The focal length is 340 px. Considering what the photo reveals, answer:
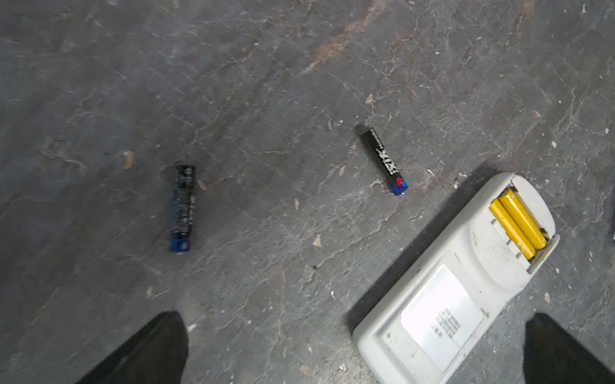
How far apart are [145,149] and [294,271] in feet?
0.34

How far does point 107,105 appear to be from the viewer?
0.648 feet

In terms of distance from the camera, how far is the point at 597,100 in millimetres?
237

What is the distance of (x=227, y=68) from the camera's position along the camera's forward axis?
0.20 m

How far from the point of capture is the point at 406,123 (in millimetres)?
218

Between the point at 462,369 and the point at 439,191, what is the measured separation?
0.10m

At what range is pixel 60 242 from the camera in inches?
7.71

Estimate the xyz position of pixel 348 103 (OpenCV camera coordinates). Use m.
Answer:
(0.028, -0.054, 0.213)

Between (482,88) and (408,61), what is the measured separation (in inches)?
2.31

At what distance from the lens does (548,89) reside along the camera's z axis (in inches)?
9.12

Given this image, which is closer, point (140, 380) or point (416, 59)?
point (140, 380)

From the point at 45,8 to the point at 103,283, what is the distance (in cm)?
14.0

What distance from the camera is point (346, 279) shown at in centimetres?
21.4

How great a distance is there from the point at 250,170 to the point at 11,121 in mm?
120

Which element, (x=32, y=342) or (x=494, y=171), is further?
(x=494, y=171)

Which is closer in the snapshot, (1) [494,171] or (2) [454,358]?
(2) [454,358]

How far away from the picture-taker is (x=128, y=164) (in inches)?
7.84

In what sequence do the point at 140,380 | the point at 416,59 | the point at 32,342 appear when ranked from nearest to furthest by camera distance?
the point at 140,380 < the point at 32,342 < the point at 416,59

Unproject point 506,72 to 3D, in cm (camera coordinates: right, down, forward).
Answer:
(14.7, -8.2, 22.8)

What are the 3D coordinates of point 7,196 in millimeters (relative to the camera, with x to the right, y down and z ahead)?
(-146, 0, 193)

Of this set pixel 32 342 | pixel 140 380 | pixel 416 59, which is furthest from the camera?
pixel 416 59

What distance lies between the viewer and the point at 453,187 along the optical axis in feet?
0.73

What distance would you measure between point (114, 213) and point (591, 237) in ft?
1.02
